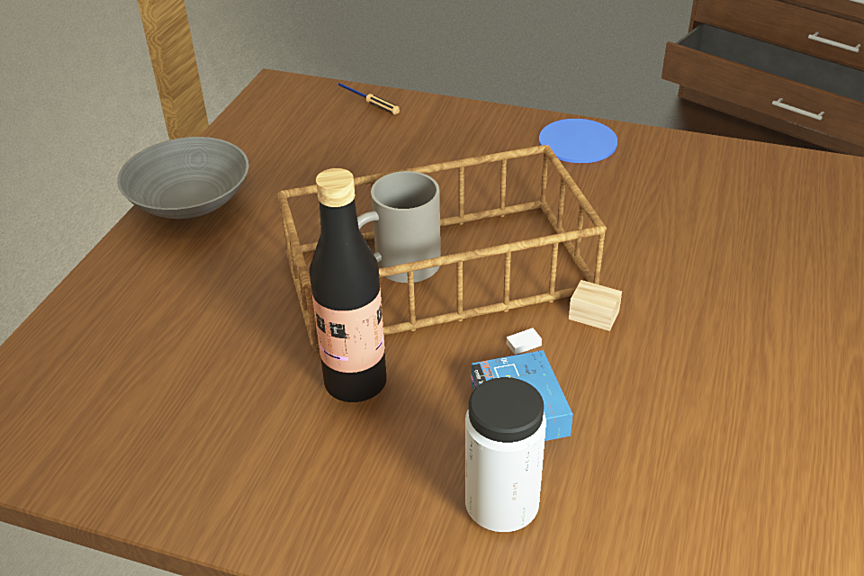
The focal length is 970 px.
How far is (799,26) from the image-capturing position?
2.742m

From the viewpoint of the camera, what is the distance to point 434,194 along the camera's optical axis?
1018 mm

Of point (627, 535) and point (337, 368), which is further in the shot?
point (337, 368)

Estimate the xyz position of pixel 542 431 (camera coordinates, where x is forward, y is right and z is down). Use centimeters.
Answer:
(73.3, 8.3, 10.9)

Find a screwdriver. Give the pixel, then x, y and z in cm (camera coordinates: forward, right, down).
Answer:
(376, 101), at (130.4, -7.4, -25.1)

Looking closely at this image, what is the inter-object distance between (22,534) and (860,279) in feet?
5.309

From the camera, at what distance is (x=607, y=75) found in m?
3.259

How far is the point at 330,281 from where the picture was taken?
2.669 ft

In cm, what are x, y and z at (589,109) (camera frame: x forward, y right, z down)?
(309.3, 50.4, -57.0)

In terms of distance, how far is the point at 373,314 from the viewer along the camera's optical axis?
2.783 feet

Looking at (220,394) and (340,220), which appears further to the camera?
(220,394)

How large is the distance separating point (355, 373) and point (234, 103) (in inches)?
23.36

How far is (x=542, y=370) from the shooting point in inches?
35.02

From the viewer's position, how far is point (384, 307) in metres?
1.005

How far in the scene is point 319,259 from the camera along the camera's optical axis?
32.04 inches

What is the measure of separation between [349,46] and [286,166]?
2.360 m

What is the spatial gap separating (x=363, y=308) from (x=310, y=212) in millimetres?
327

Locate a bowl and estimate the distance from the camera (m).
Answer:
(184, 176), 1.185 m

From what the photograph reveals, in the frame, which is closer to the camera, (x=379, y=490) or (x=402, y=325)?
(x=379, y=490)
